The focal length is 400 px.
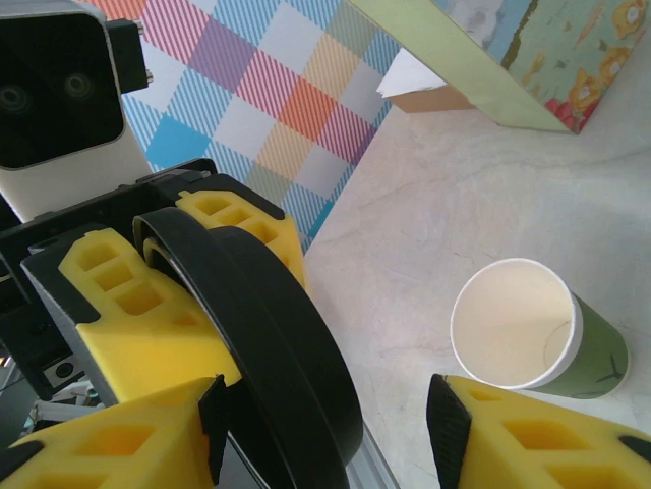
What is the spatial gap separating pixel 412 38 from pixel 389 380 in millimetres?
374

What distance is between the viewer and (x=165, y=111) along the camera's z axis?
26.29 inches

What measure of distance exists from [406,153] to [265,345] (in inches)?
23.81

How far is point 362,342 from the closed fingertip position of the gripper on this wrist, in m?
0.467

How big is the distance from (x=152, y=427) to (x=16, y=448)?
19mm

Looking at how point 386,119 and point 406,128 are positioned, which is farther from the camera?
point 386,119

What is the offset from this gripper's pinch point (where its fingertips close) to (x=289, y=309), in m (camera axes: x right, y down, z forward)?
(-0.008, -0.022, -0.012)

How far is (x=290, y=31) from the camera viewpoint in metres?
0.687

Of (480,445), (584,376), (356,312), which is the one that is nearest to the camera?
(480,445)

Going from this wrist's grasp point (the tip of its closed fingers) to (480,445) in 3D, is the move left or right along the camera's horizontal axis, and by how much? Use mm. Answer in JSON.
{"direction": "right", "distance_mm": 24}

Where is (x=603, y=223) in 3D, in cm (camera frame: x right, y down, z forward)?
(24.3, -1.9, 34.0)

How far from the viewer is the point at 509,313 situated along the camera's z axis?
0.313 metres

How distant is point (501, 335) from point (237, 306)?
0.958 ft

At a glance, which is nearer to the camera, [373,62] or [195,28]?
[195,28]

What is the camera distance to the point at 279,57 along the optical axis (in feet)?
2.287

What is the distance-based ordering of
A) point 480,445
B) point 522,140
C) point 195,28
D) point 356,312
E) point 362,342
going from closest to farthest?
point 480,445, point 522,140, point 362,342, point 356,312, point 195,28

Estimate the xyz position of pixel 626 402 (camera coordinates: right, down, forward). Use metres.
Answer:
(0.217, 0.111, 0.281)

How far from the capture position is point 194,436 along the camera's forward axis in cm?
7.3

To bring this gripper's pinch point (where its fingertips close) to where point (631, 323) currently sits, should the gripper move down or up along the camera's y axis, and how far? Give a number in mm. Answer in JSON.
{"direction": "down", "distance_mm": 23}

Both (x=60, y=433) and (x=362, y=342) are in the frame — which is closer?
(x=60, y=433)

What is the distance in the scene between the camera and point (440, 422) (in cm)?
8.3

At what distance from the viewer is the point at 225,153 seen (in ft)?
2.390

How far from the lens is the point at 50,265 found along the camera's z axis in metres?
0.112

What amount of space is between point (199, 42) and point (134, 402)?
694mm

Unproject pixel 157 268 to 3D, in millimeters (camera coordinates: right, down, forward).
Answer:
(-46, 6, 113)

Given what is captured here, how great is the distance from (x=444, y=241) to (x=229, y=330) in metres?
0.451

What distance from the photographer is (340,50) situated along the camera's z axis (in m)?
0.728
